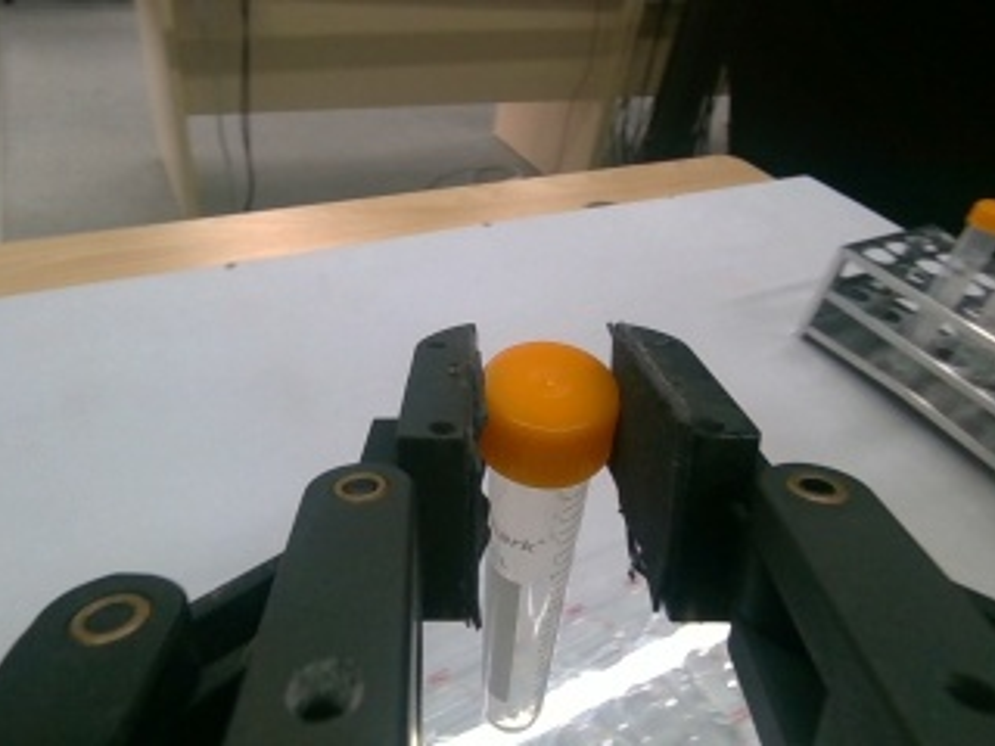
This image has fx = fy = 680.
The orange cap at pixel (551, 390) lies at roughly 3.9 inches from the camera.
From the image, the width of the orange cap at pixel (551, 390) is estimated at 0.7 inches.
